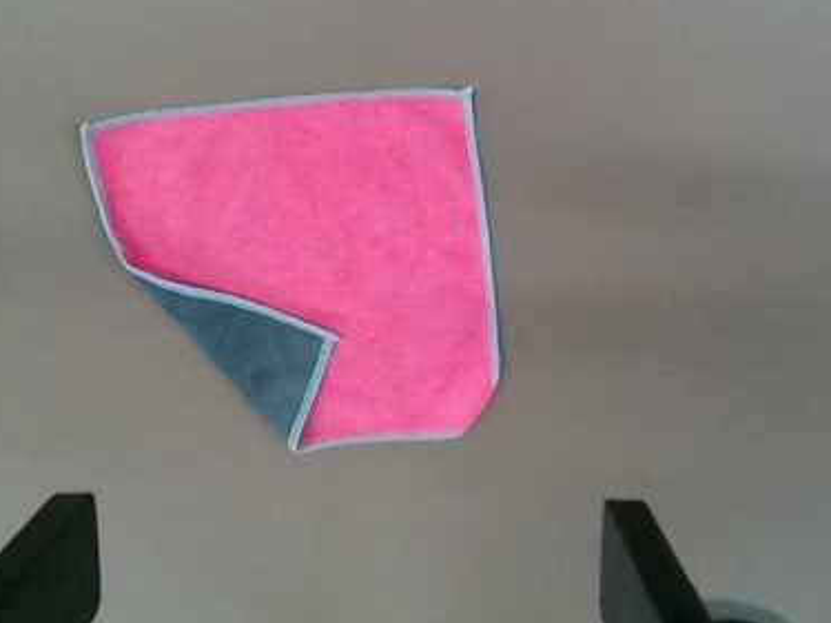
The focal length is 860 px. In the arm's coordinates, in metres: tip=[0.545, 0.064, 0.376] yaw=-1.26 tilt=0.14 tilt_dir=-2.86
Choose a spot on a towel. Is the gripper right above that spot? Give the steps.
Towel: at (309, 233)
Spot straight below the gripper: (393, 149)
Gap right in the picture ≈ -0.055 m
Gap up in the picture ≈ -0.054 m
Picture right, in the arm's axes = (cos(yaw), sin(yaw)) = (cos(-1.26), sin(-1.26)) = (0.306, -0.952)
Picture up, in the arm's axes = (-sin(yaw), cos(yaw)) = (0.952, 0.306)
Move = gap right · picture right + gap up · picture up = -0.055 · (0.306, -0.952) + (-0.054) · (0.952, 0.306) = (-0.068, 0.036) m
Target = tip + move = (0.545, 0.064) + (-0.068, 0.036) = (0.477, 0.100) m
Length of the move = √((-0.068)² + 0.036²) = 0.077 m
Lined up (within 0.02 m)? 0.077 ≥ 0.02, so no
